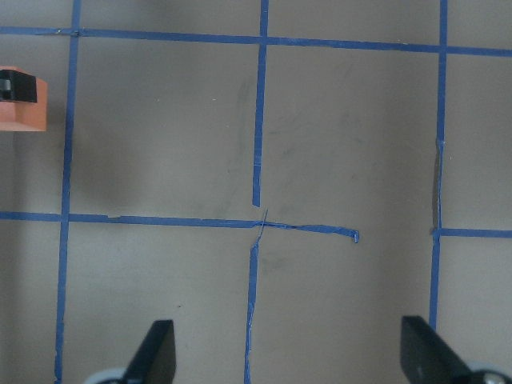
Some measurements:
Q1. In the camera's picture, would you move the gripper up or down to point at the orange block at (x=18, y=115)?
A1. up

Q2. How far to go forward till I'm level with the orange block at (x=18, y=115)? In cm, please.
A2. 25.7 cm

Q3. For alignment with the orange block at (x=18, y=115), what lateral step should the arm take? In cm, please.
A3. left by 27.7 cm

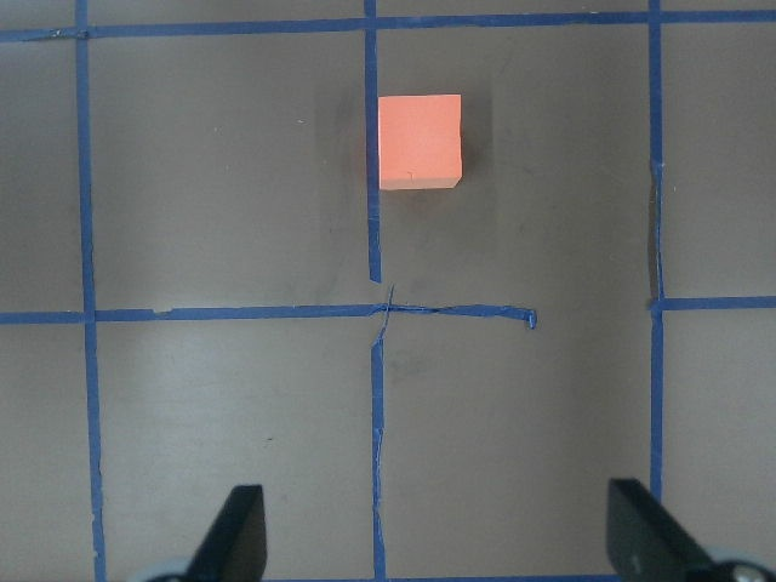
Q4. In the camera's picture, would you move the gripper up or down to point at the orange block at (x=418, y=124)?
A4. up

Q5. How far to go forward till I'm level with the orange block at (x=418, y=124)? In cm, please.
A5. 27.2 cm

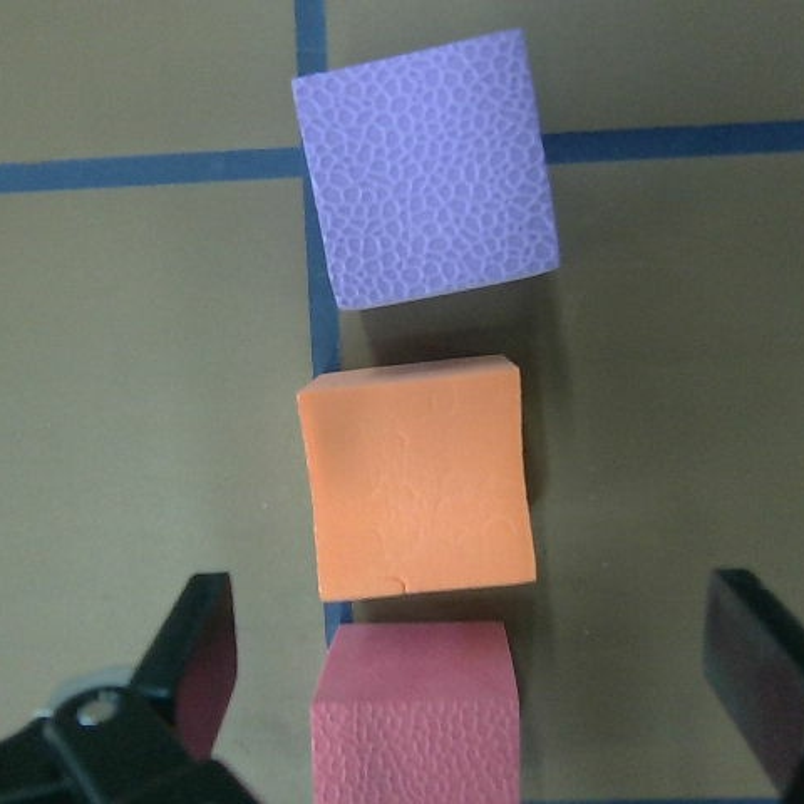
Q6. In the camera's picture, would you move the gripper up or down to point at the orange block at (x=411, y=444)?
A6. up

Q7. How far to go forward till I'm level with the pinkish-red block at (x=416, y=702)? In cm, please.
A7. 5.3 cm

